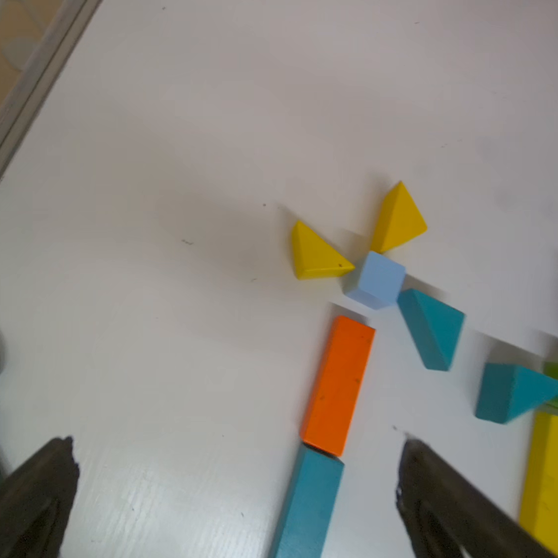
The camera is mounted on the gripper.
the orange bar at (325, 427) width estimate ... 31 millimetres
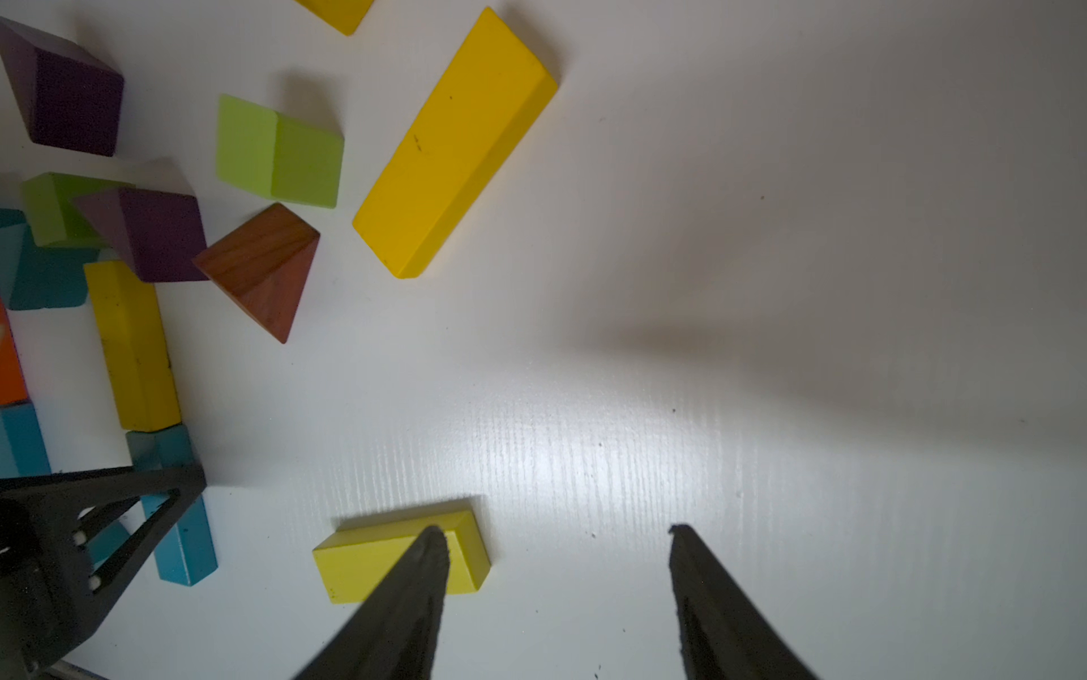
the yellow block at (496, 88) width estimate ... 32 millimetres
